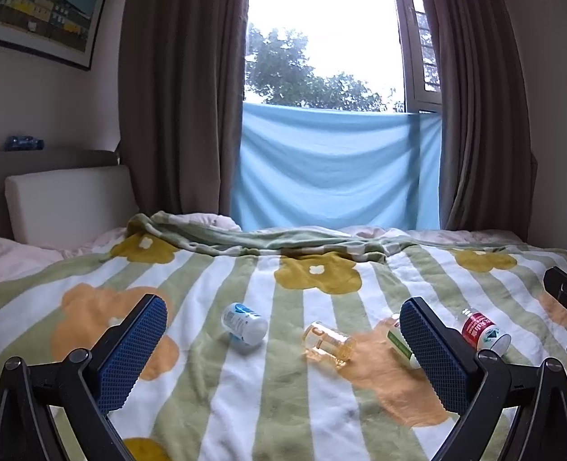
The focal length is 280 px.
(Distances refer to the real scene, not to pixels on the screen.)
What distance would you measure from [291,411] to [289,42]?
148.2cm

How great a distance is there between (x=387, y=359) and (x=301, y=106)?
119.3 centimetres

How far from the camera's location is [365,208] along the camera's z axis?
135.5 centimetres

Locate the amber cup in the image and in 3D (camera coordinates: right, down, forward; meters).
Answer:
[326,341], at (0.072, 0.186, 0.432)

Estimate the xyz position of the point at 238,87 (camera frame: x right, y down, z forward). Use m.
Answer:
(-0.198, -0.625, 1.093)

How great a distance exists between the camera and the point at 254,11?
1.131m

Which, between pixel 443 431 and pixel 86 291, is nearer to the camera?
pixel 443 431

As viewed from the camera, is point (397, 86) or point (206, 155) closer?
point (206, 155)

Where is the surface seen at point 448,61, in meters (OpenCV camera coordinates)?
(0.808, -0.815, 0.984)

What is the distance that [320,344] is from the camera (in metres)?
0.436

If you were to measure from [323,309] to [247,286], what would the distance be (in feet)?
0.650

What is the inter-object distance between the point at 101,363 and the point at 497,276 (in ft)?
2.892

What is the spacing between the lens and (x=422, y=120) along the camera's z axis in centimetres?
124.1

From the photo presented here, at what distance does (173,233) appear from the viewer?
880 millimetres

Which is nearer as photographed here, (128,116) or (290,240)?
(290,240)

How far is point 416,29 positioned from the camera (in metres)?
1.105

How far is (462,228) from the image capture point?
3.842 feet

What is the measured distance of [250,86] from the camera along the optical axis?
1.244m
